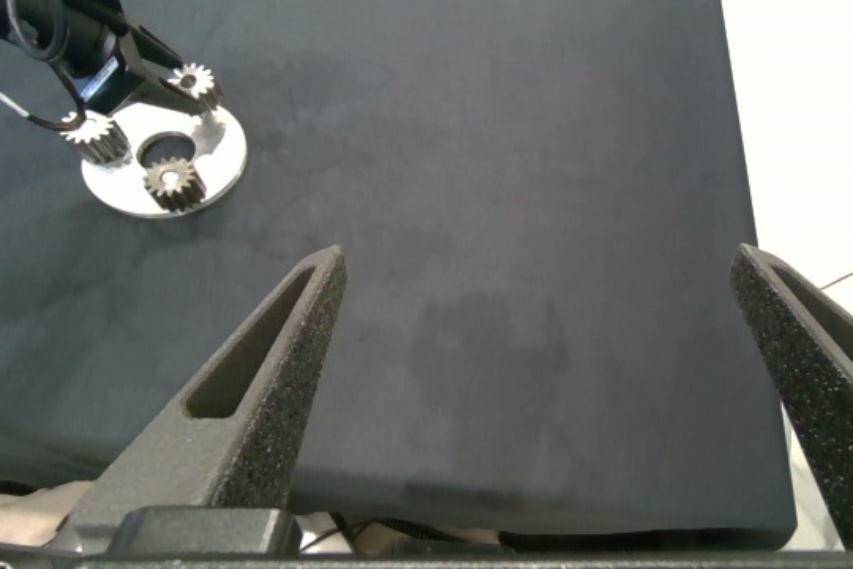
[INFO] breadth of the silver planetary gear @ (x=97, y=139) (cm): 3.9
